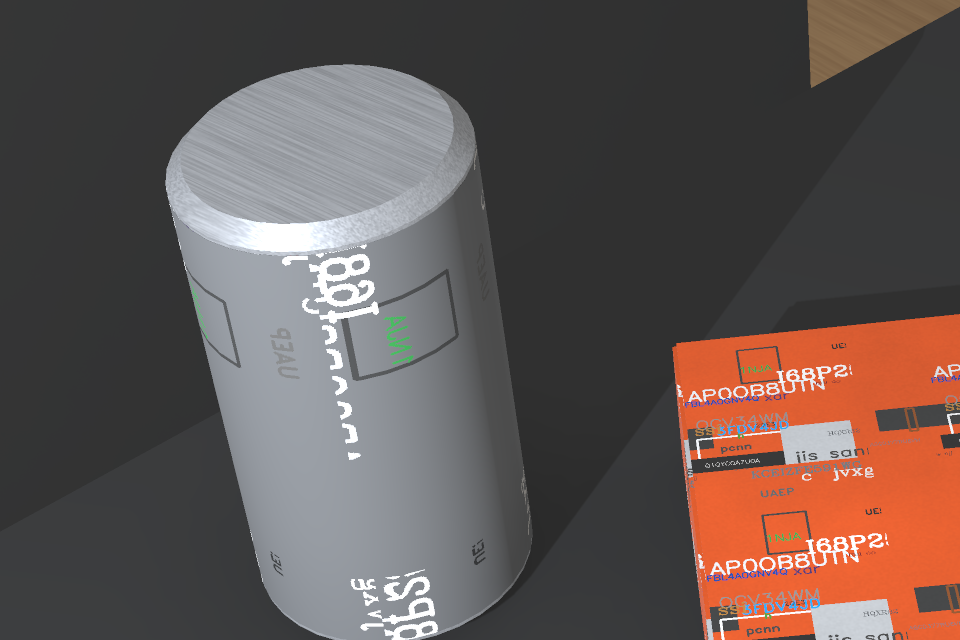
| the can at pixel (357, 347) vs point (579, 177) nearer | the can at pixel (357, 347) |
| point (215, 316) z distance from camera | 51 cm |
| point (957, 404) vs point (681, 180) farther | point (681, 180) |
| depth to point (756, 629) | 50 cm |
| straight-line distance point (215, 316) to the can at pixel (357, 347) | 3 cm |
